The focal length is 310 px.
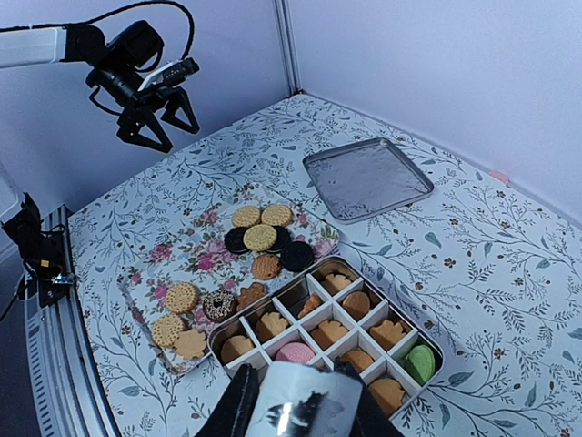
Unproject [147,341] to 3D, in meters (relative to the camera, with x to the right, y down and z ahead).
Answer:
(-0.183, 0.158, 0.342)

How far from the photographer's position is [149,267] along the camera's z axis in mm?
452

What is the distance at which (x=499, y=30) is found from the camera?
35.8 centimetres

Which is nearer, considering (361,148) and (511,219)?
(511,219)

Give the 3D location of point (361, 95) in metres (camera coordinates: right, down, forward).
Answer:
(0.169, -0.296, 0.704)

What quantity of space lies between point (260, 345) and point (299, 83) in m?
0.783

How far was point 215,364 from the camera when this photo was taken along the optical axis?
33.2 centimetres

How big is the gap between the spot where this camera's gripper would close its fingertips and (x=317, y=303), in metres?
0.246

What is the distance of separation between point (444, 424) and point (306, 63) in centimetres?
85.8

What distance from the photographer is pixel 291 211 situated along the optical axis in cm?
48.4

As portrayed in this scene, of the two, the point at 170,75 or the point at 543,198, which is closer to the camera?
the point at 170,75

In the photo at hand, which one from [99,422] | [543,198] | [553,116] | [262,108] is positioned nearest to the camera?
[99,422]

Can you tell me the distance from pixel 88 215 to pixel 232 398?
2.215ft

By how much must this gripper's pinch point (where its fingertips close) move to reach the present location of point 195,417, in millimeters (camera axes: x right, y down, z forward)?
(-110, 172, 193)

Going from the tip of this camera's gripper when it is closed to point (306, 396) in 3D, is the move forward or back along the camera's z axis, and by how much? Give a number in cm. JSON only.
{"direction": "back", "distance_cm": 2.5}

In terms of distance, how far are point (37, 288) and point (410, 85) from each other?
2.783 ft

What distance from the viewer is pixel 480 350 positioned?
29.0cm

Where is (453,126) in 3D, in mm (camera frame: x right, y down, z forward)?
(321, -181, 543)

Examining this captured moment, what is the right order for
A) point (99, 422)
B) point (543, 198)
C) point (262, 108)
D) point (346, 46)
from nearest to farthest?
point (99, 422) → point (543, 198) → point (346, 46) → point (262, 108)

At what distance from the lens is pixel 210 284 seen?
41.3cm

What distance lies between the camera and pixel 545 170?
0.417 meters

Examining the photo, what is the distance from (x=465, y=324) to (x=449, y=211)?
194 millimetres

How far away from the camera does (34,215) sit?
15.97 inches

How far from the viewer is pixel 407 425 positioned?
0.252 metres

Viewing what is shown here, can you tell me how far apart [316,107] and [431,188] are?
40.3 cm

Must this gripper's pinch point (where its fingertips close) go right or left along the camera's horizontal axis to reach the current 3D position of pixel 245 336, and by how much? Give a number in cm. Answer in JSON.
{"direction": "left", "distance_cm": 5.3}

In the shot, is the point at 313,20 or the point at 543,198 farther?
the point at 313,20
